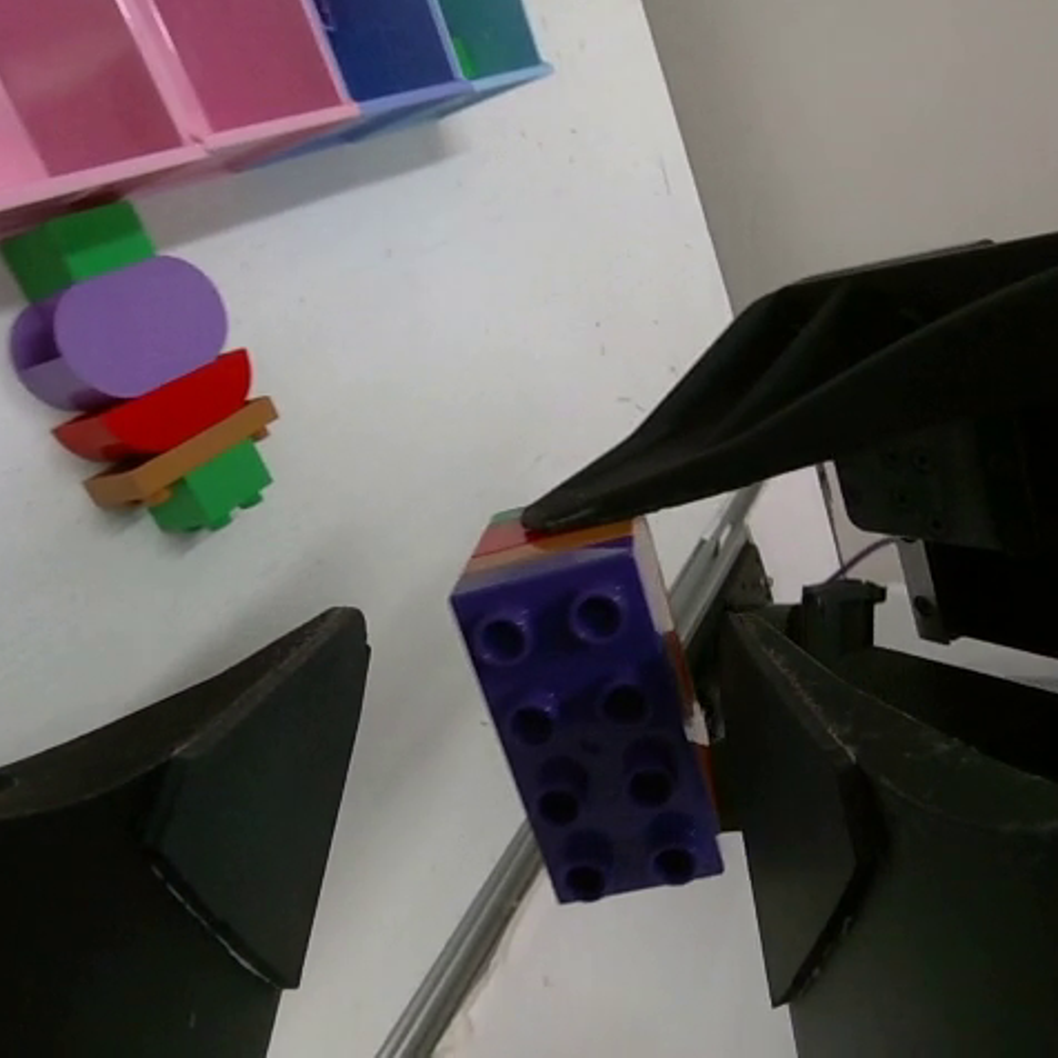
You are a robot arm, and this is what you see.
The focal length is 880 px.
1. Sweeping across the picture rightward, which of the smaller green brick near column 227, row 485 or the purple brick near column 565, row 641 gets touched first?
The smaller green brick
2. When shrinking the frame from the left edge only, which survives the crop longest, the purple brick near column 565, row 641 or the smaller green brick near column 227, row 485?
The purple brick
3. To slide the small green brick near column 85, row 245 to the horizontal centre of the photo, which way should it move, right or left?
Right
